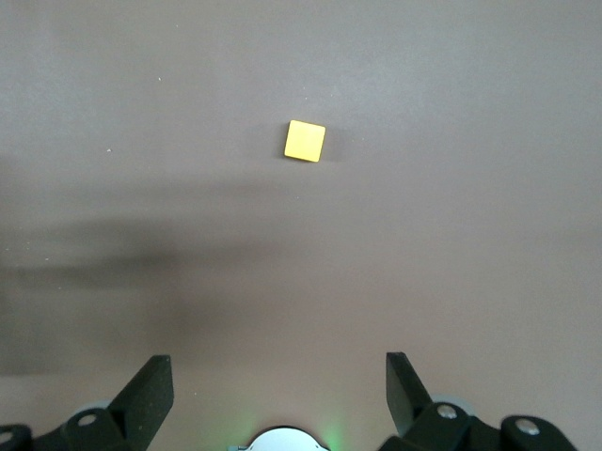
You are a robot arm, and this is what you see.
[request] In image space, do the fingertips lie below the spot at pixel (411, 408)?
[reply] No.
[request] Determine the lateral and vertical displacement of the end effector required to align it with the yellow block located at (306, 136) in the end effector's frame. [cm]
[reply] Correction is 1.8 centimetres to the right and 14.6 centimetres up.
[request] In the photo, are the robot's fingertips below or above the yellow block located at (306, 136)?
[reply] In the photo, the robot's fingertips are below the yellow block located at (306, 136).
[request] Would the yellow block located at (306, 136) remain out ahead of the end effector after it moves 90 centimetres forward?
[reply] No
